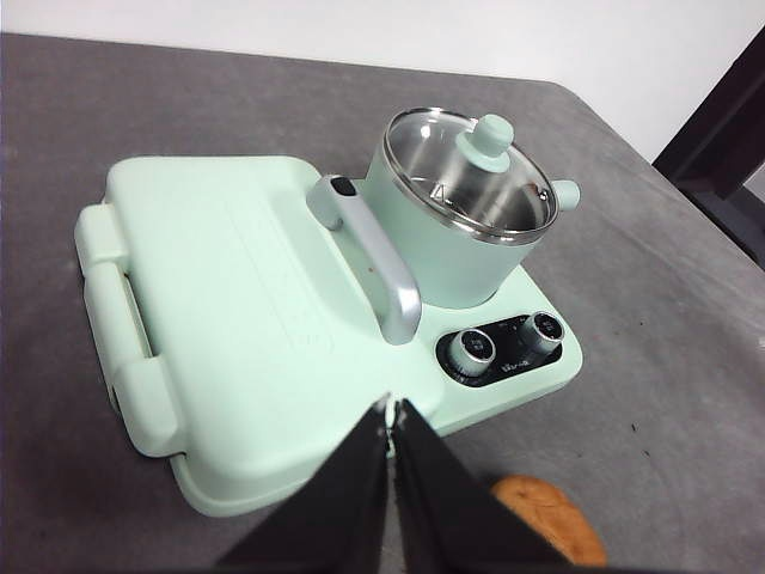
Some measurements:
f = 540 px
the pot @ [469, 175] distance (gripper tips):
34.3 centimetres
